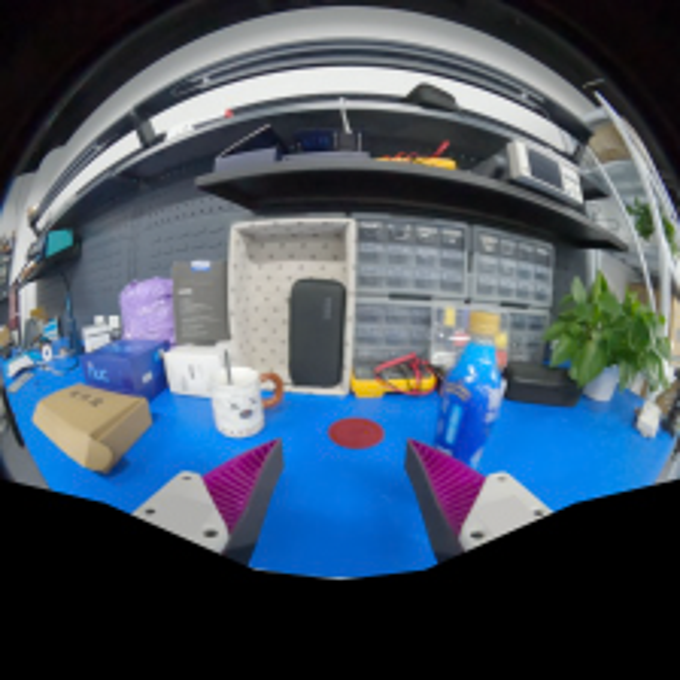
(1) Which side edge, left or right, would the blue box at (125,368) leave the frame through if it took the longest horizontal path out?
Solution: right
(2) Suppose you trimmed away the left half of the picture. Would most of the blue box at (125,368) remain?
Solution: no
